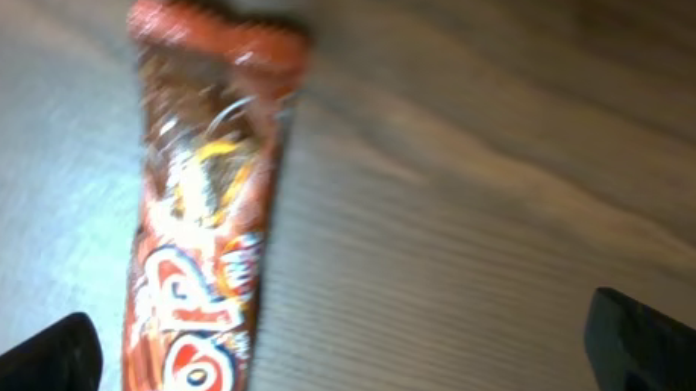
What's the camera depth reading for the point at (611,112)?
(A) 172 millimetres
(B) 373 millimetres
A
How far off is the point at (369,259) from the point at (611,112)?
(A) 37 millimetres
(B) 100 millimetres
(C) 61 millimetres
B
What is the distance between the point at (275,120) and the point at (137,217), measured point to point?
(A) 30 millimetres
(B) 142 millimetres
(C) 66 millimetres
C
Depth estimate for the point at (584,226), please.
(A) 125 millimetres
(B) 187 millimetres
B
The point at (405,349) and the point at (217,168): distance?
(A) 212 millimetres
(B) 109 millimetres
B
